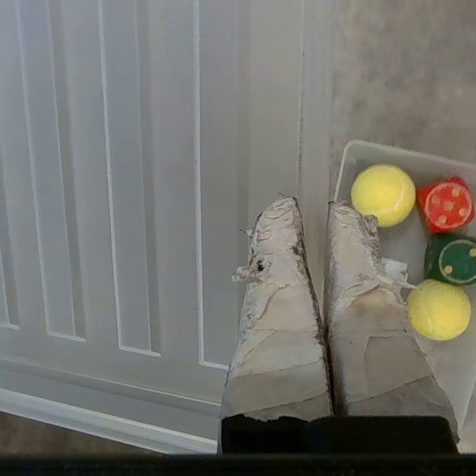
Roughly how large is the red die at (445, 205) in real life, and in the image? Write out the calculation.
Actual size ≈ 5.2 cm
Opposite edges: (421, 214), (471, 197)
Size in the image = √((471 - 421)² + (214 - 197)²) = 53 px
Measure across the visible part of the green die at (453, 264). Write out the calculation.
Actual size ≈ 5.1 cm
Opposite edges: (450, 283), (460, 234)
Size in the image = √((460 - 450)² + (283 - 234)²) = 50 px
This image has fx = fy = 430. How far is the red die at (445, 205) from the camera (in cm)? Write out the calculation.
Distance from the camera = focal length × actual size / size in the image = 430 × 5.2 / 53 = 42.2 cm
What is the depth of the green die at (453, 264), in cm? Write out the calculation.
Distance from the camera = focal length × actual size / size in the image = 430 × 5.1 / 50 = 43.9 cm
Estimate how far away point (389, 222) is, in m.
0.44
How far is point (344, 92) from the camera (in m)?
0.49
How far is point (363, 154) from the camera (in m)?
0.48
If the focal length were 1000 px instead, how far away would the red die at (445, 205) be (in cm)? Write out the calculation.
Distance from the camera = focal length × actual size / size in the image = 1000 × 5.2 / 53 = 98.1 cm
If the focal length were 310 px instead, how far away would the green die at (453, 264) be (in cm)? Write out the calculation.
Distance from the camera = focal length × actual size / size in the image = 310 × 5.1 / 50 = 31.6 cm
